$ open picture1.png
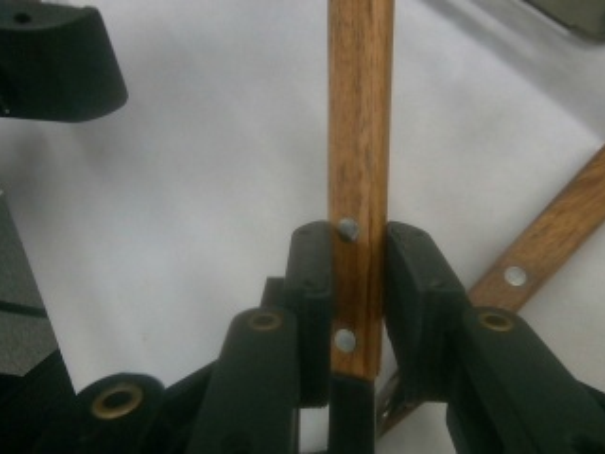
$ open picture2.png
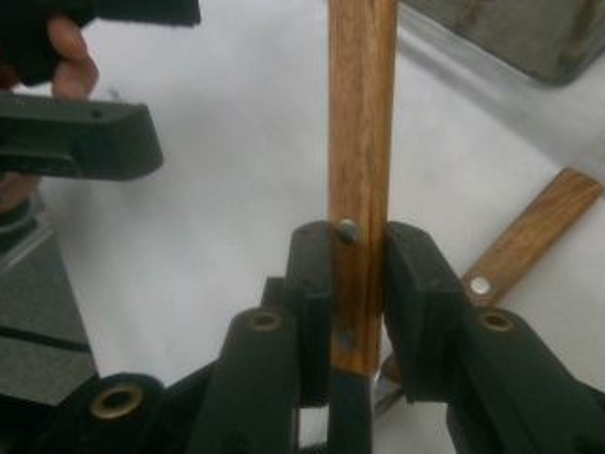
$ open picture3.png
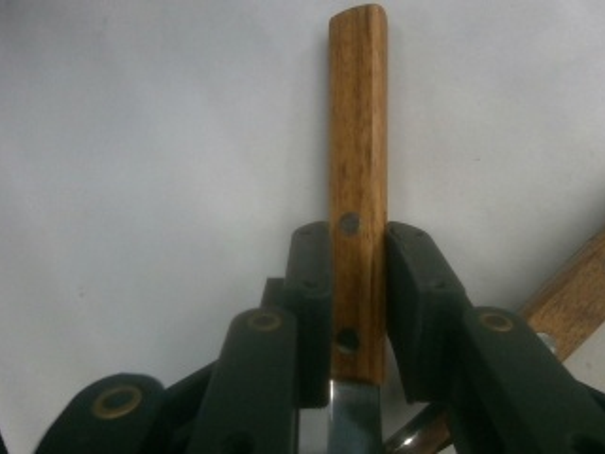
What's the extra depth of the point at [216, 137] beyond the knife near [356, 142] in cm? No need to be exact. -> around 3 cm
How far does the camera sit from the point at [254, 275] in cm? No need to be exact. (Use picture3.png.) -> around 11 cm
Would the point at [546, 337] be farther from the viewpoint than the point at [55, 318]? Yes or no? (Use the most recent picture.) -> no
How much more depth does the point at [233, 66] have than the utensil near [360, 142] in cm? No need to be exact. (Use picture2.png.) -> around 16 cm
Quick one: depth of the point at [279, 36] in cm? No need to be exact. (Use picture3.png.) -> around 12 cm
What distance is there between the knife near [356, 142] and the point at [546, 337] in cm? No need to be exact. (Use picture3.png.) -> around 6 cm
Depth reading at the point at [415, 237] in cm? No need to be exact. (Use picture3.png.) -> around 8 cm
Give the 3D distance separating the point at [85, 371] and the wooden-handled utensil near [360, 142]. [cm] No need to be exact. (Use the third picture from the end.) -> around 15 cm
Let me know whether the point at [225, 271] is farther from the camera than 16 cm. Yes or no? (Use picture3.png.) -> no
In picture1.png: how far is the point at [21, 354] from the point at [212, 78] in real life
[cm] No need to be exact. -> around 102 cm
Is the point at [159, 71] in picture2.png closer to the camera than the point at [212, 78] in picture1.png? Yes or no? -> no
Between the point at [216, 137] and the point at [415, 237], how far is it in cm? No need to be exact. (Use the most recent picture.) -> around 7 cm
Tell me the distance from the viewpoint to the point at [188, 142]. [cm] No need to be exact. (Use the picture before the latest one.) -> around 24 cm
